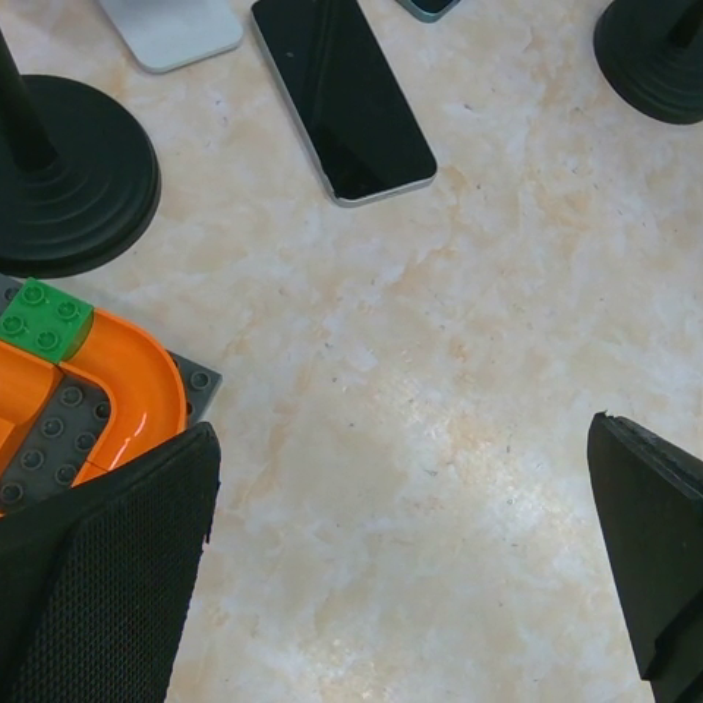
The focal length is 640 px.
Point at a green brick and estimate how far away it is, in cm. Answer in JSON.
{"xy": [46, 318], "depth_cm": 28.4}
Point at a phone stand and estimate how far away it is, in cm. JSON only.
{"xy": [37, 167], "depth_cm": 31.1}
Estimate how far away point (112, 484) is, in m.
0.100
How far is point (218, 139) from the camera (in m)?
0.365
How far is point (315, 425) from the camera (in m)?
0.330
